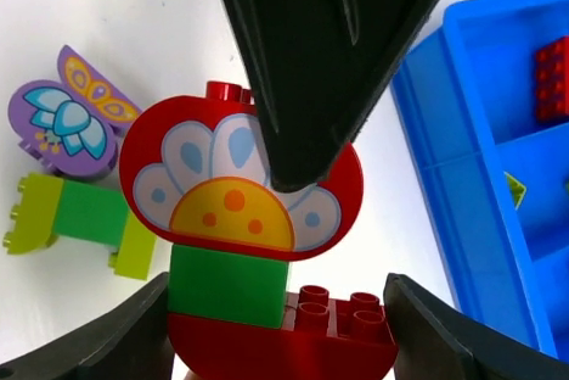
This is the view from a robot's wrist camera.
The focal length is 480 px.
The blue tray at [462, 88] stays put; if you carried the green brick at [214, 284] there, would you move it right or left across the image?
right
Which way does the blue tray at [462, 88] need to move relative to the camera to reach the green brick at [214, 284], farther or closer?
closer
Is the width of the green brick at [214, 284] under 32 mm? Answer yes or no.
yes
